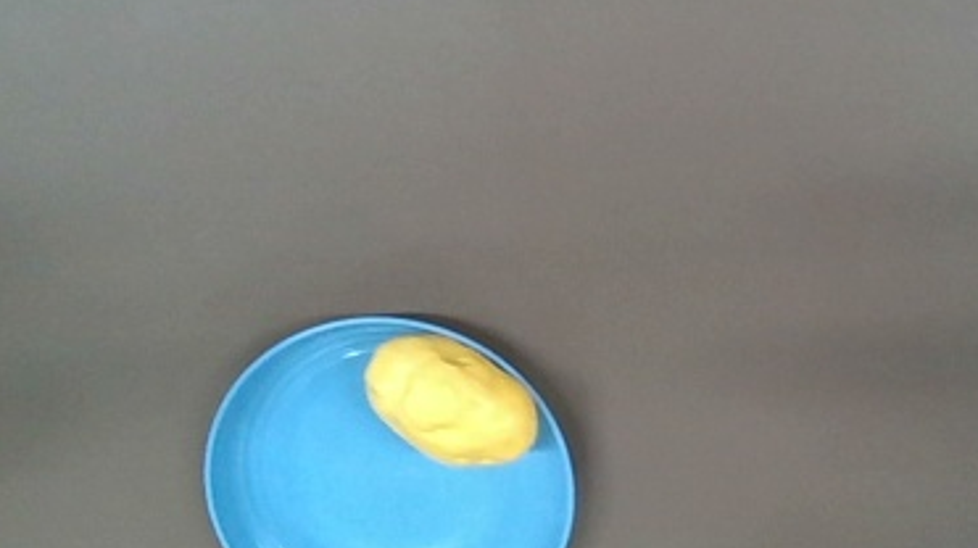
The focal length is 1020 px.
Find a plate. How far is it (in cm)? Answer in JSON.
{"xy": [386, 546], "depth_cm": 57.3}
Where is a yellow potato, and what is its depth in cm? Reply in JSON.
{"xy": [446, 396], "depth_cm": 49.7}
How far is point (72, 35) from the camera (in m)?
0.506
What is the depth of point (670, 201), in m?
0.528
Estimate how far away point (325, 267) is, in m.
0.536
